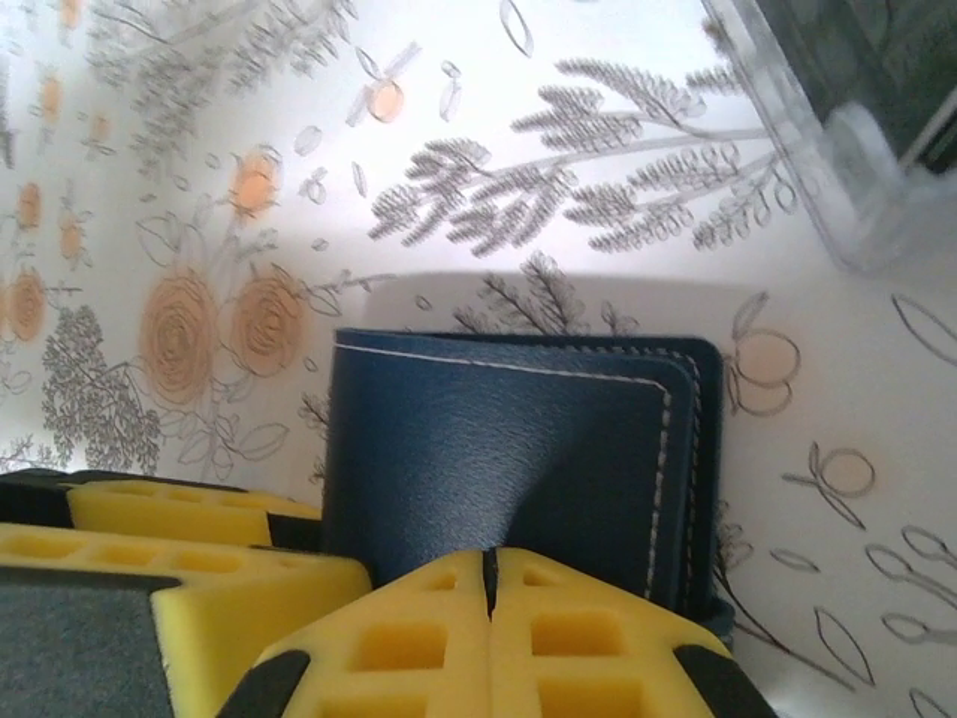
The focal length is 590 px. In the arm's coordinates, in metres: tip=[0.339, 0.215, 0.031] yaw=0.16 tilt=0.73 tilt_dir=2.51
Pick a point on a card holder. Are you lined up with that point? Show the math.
Card holder: at (565, 449)
Spot straight below the gripper: (549, 548)
Error right in the image: about 0.014 m
Error up in the image: about 0.021 m
Image right, in the arm's axes = (cos(yaw), sin(yaw)) = (cos(0.16), sin(0.16)) = (0.987, 0.159)
Image up, in the arm's axes = (-sin(yaw), cos(yaw)) = (-0.159, 0.987)
Move = error right * image right + error up * image up = 0.014 * (0.987, 0.159) + 0.021 * (-0.159, 0.987) = (0.010, 0.023) m
New position = tip + move = (0.339, 0.215) + (0.010, 0.023) = (0.349, 0.238) m
Length of the move = sqrt(0.010^2 + 0.023^2) = 0.025 m
Lined up (within 0.02 m)? 0.025 >= 0.02, so no
